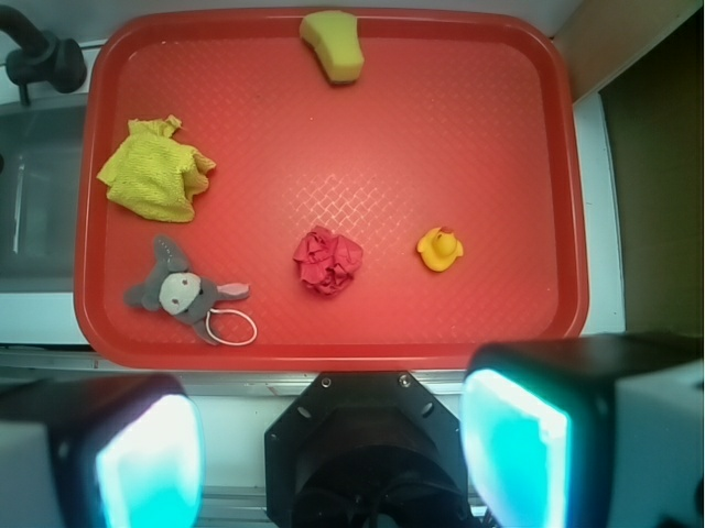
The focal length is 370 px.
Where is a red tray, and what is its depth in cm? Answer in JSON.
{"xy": [441, 132], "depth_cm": 30.5}
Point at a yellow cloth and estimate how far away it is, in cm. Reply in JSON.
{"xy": [155, 177], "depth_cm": 25.6}
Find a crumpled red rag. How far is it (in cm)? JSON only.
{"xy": [327, 261], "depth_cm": 25.8}
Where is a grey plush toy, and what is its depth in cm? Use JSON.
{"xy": [177, 290], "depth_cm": 25.5}
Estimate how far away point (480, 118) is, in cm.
30.7
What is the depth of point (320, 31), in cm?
28.6
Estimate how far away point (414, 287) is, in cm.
29.4
